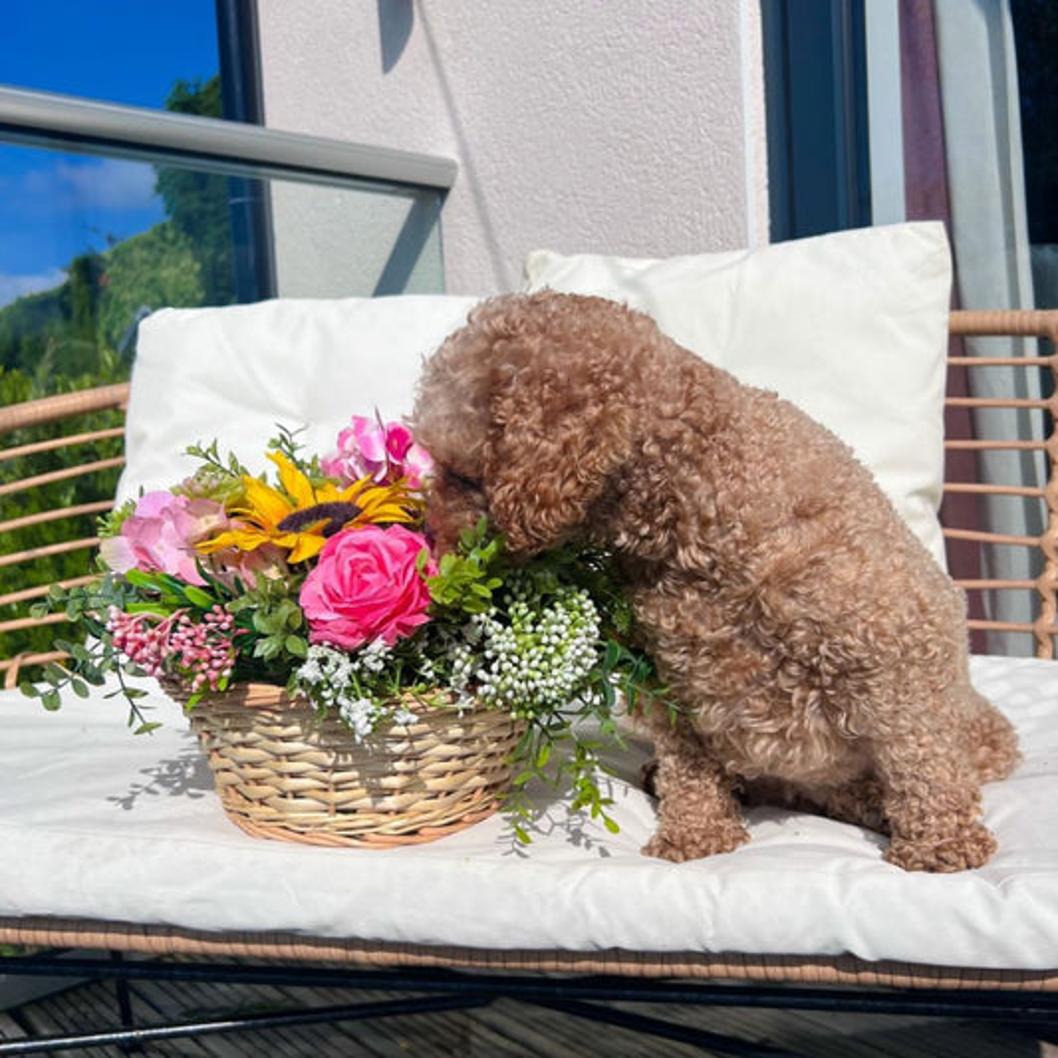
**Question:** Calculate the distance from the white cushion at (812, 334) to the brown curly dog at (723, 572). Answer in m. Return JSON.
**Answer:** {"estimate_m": 0.51}

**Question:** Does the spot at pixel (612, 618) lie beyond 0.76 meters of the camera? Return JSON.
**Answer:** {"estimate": true}

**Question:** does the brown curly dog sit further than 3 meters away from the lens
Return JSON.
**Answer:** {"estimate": false}

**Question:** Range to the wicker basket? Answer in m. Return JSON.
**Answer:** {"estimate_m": 1.22}

